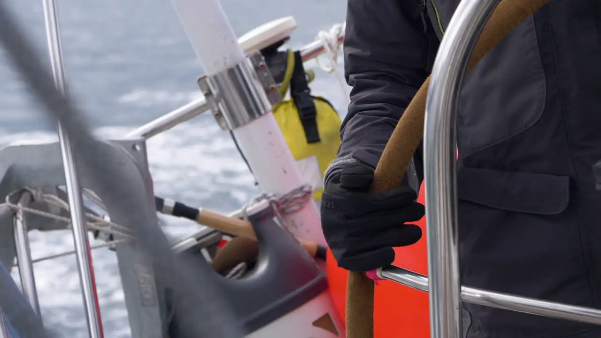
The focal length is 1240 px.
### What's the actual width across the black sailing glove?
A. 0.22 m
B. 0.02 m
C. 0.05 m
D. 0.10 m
D

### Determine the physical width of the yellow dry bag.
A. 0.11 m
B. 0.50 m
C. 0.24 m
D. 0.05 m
A

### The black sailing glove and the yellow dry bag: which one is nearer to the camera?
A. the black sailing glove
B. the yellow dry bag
A

